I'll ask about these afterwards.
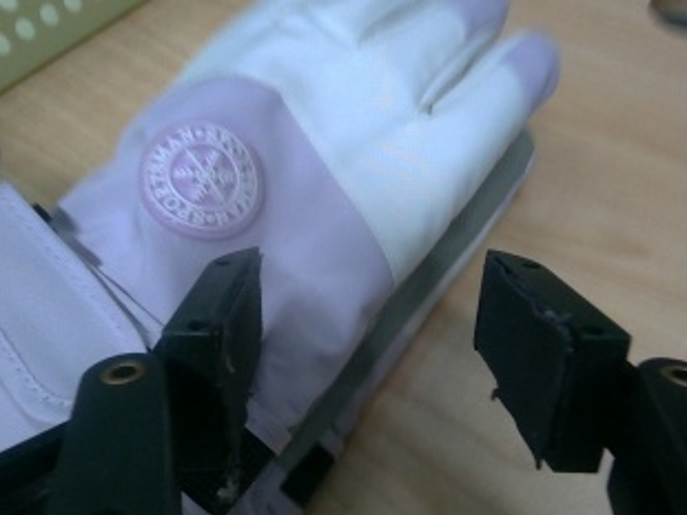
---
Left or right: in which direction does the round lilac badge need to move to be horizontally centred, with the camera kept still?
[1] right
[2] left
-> [1] right
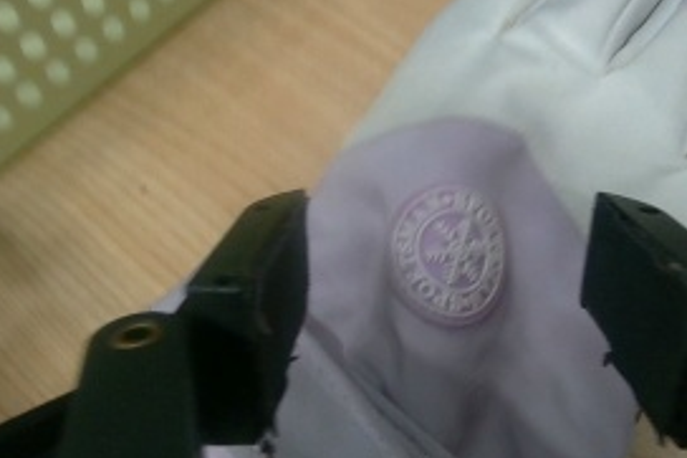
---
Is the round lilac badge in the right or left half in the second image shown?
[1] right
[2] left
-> [1] right
